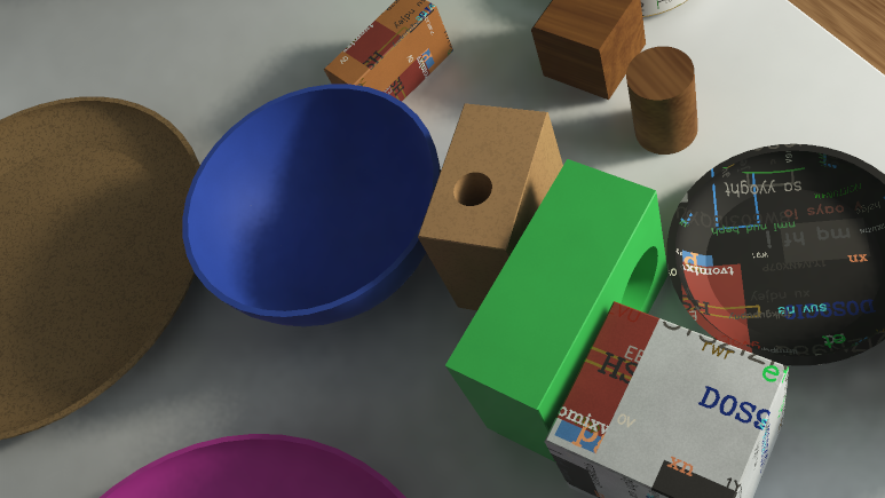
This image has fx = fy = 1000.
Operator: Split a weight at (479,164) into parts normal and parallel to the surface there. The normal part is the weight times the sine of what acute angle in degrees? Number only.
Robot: 90
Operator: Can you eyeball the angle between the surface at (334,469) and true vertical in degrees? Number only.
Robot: 52
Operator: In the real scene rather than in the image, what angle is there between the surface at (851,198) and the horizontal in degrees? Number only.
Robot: 32
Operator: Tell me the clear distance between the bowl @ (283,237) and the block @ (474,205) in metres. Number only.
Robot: 0.006
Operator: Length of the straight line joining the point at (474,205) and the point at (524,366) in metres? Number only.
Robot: 0.106
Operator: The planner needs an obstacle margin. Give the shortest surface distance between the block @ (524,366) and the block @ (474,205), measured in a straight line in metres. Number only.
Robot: 0.005
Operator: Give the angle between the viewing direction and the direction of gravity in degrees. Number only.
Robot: 32
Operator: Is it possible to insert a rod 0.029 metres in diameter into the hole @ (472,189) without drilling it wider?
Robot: No.
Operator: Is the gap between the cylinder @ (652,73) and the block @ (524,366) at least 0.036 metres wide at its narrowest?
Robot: Yes.
